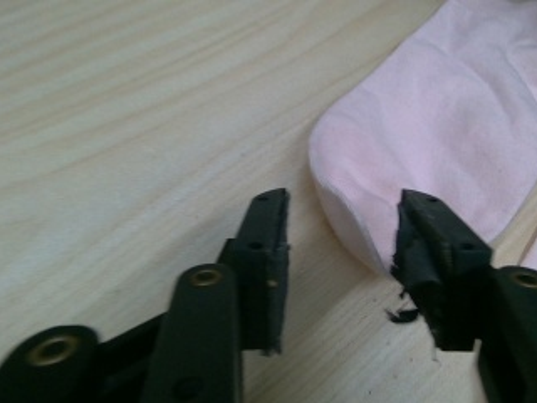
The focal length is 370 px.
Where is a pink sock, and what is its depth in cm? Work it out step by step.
Pixel: (442, 130)
Opposite edges: (378, 67), (528, 191)
Size in the image = √((528 - 378)² + (191 - 67)²) = 195 px
Real size ≈ 8.1 cm
Distance from the camera = focal length × real size / size in the image = 370 × 8.1 / 195 = 15.4 cm
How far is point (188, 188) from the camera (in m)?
0.126
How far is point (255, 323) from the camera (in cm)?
7.2
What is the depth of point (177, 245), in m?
0.118
